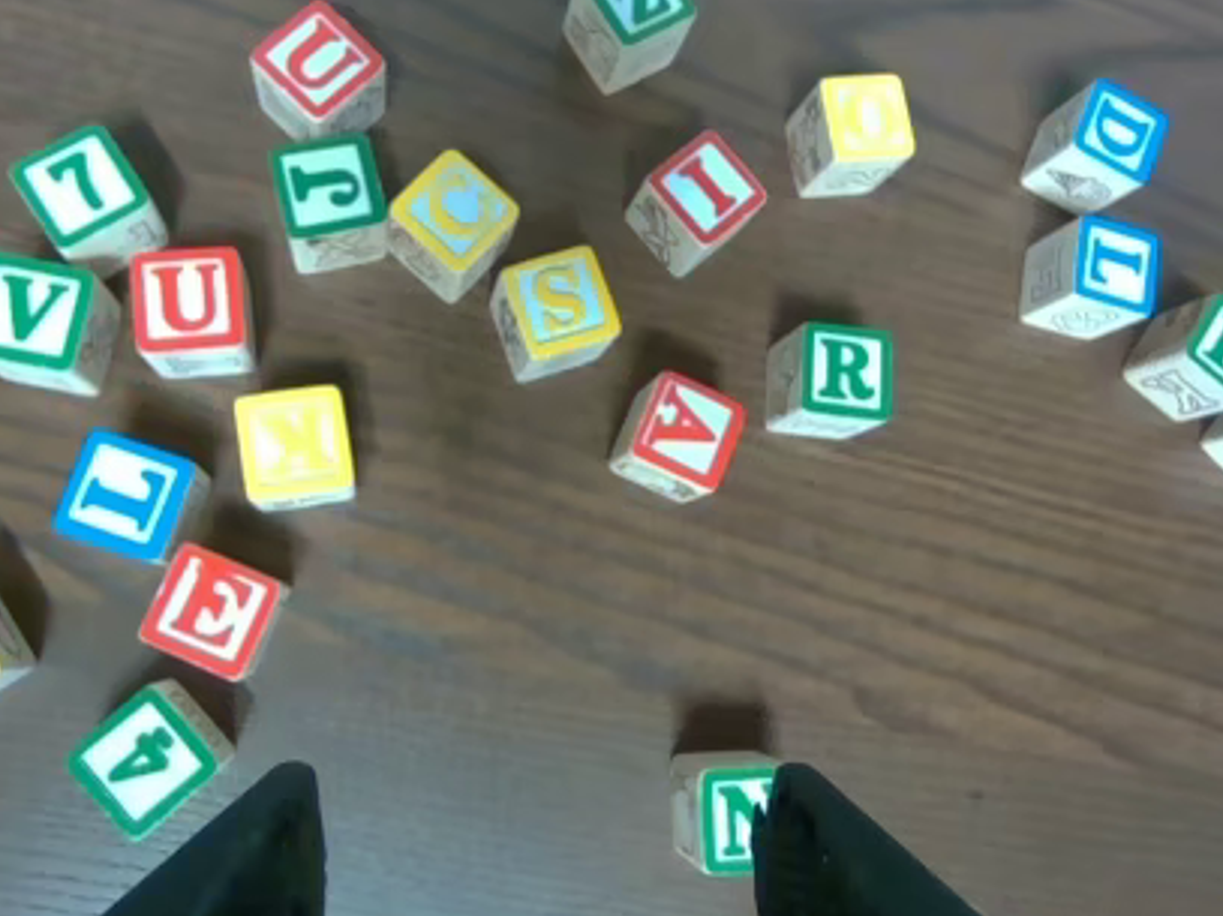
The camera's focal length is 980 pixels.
estimated width of the pale-yellow-topped wooden cube at x=848, y=127: 1.5 inches
